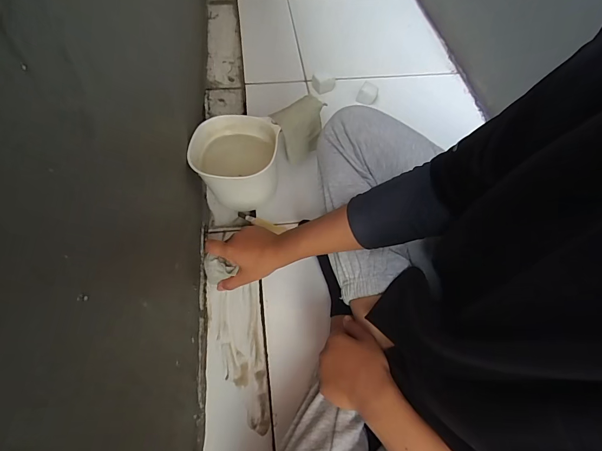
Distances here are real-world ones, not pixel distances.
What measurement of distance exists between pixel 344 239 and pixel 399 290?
0.092m

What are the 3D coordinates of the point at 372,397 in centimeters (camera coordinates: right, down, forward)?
(7.1, 17.1, 34.5)

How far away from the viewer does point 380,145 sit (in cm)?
48.2

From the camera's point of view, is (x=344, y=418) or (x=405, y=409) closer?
(x=405, y=409)

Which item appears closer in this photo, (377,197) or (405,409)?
(405,409)

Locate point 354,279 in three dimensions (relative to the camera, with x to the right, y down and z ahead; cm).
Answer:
(7.3, 7.4, 47.5)

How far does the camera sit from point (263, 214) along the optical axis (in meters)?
0.645

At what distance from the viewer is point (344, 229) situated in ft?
1.448

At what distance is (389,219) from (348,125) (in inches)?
7.00

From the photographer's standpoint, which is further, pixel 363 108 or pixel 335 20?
pixel 335 20

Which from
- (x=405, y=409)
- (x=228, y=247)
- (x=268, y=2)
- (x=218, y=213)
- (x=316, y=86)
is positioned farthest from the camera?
(x=268, y=2)

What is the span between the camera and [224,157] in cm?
63.8

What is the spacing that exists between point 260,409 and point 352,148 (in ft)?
1.281

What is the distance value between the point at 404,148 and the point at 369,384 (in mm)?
312

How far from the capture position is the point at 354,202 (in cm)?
44.5

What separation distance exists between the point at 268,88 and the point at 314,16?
0.381 m

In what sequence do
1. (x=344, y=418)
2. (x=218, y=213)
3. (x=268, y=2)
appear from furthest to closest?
1. (x=268, y=2)
2. (x=218, y=213)
3. (x=344, y=418)

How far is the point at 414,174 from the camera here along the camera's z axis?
393 millimetres

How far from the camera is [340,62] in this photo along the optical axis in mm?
1179

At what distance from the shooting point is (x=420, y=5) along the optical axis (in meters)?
1.116

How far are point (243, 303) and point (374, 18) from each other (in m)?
0.997

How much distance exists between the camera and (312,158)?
66.3cm

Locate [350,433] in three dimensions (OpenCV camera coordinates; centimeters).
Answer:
(5.3, 22.4, 37.4)
